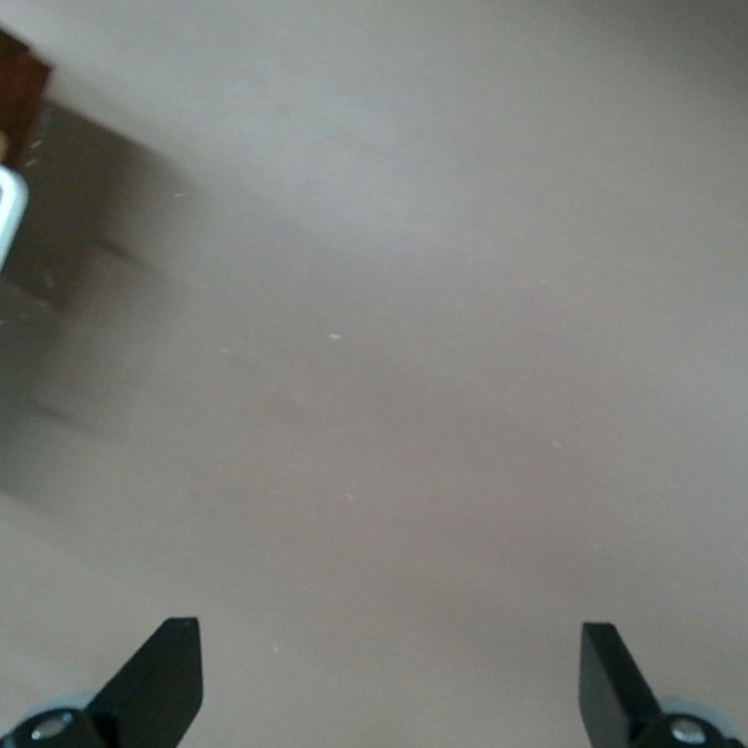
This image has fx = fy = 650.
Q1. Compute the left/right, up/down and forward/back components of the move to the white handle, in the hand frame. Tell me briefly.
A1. Estimate: 270mm left, 158mm up and 282mm forward.

